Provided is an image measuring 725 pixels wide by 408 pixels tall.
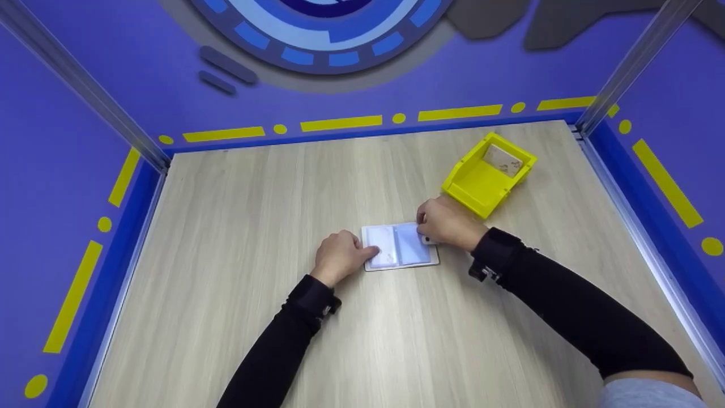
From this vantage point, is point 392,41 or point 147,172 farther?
point 147,172

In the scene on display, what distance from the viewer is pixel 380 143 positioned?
831 millimetres

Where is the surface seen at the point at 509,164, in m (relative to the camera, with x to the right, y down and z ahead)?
(0.369, -0.084, 0.733)

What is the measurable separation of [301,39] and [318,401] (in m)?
0.690

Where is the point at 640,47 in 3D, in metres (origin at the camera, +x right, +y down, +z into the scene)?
(0.611, -0.328, 0.650)

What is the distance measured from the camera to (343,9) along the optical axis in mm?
567

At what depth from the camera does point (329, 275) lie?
53.1cm

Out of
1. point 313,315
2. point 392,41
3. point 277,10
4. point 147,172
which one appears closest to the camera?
point 313,315

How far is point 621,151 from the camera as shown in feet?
2.467

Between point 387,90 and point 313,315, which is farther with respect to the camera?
point 387,90

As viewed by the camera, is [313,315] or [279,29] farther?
[279,29]

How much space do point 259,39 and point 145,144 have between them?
0.462 meters

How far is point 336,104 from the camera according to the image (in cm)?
75.4

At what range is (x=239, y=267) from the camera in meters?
0.670

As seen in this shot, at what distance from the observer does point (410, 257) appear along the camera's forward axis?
64.8 cm

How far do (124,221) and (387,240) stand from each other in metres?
0.651

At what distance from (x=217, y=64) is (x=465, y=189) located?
0.614 m

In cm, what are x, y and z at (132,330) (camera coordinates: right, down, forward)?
(-46.6, 27.3, 61.8)

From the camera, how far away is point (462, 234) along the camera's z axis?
20.50 inches

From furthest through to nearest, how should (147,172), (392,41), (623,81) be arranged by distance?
(147,172)
(623,81)
(392,41)

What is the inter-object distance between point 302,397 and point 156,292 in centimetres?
39.0

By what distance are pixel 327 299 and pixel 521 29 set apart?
0.654 metres

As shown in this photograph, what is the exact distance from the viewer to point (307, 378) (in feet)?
1.801
